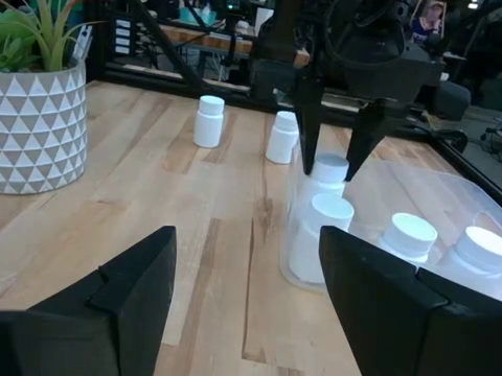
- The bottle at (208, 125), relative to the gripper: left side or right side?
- Left.
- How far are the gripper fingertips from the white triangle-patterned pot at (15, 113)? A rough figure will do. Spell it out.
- Twenty-nine centimetres.
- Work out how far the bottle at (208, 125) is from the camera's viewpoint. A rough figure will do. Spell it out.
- Fifty-one centimetres.
